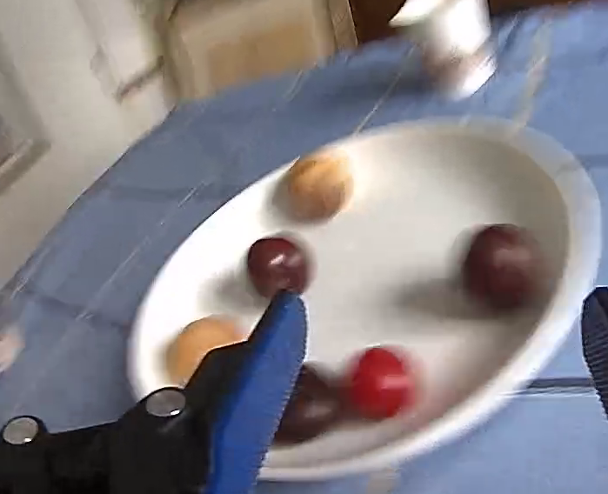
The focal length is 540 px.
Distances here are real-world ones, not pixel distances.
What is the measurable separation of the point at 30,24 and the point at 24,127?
0.288 meters

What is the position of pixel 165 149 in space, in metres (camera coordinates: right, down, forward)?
(-0.183, -0.119, 0.676)

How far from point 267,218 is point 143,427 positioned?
0.308 meters

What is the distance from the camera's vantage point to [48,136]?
1.411m

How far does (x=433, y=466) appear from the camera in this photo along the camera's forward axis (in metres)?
0.202

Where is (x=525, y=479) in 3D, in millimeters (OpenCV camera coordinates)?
(77, 92, 178)

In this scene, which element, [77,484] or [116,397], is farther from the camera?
[116,397]

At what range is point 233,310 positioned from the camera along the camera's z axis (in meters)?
0.334

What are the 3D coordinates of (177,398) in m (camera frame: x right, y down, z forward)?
(-0.022, 0.025, 0.085)

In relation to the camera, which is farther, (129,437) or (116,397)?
(116,397)

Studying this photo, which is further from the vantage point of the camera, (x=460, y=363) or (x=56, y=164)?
(x=56, y=164)

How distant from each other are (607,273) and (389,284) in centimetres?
11.6

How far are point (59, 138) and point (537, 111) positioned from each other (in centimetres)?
141.2

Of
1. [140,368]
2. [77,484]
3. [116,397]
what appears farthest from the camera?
[116,397]

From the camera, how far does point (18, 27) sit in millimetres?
1288

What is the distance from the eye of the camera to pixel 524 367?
17.7 centimetres

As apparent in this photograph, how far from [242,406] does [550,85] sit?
15.86 inches

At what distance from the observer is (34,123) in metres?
1.384

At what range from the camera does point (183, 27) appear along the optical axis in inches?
61.35

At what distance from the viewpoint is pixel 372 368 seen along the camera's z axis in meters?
0.212

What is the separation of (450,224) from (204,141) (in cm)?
40.2

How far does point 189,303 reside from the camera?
0.337 meters

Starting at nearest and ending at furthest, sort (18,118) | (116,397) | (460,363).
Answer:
(460,363) < (116,397) < (18,118)
